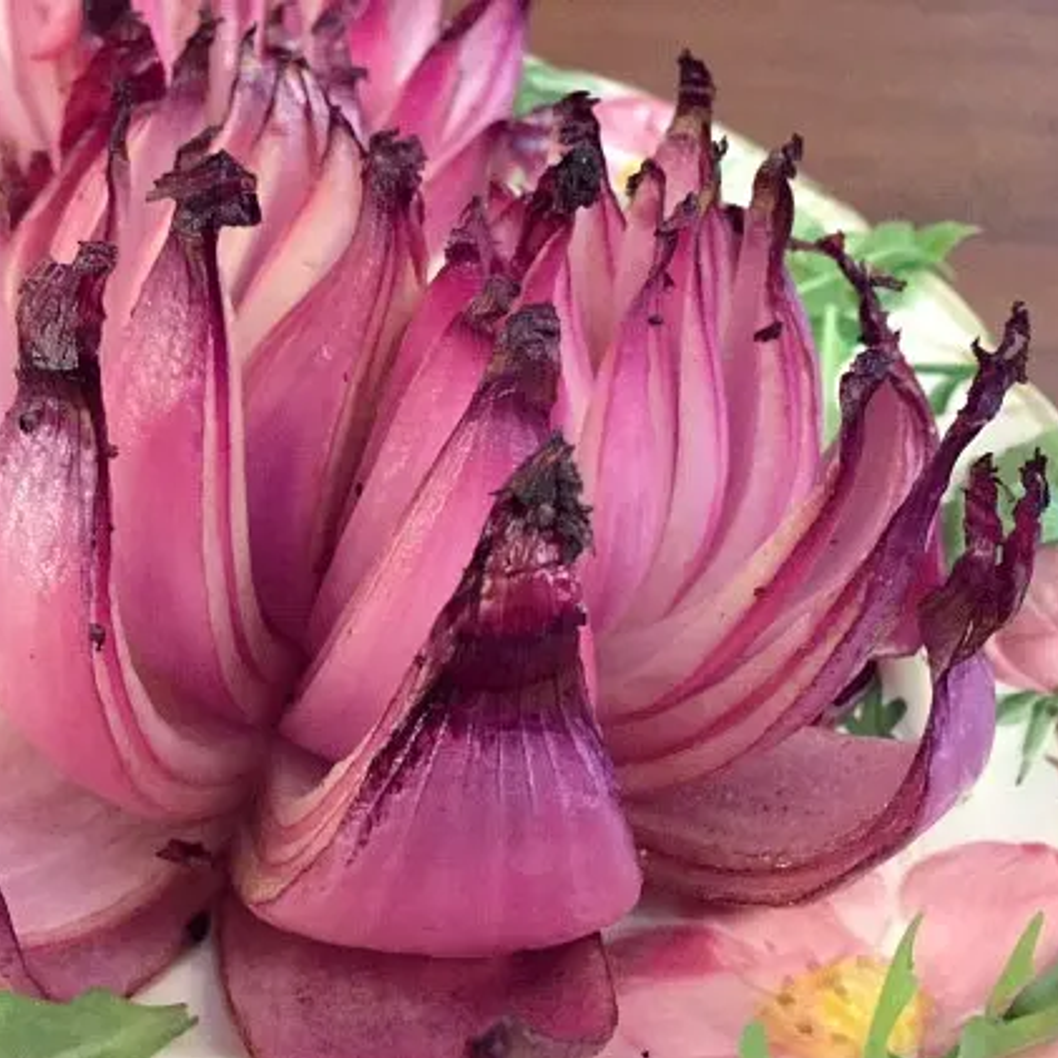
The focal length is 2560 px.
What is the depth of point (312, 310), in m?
0.308
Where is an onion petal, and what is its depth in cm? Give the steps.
Position in the image: (71, 581)
Edges: (31, 280), (121, 807)
Apparent size = √((121 - 31)² + (807 - 280)²) = 535 px
Physical size ≈ 6.0 cm
Distance from the camera = focal length × physical size / apparent size = 2560 × 6.0 / 535 = 28.7 cm
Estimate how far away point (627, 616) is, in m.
0.315
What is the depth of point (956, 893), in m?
0.321
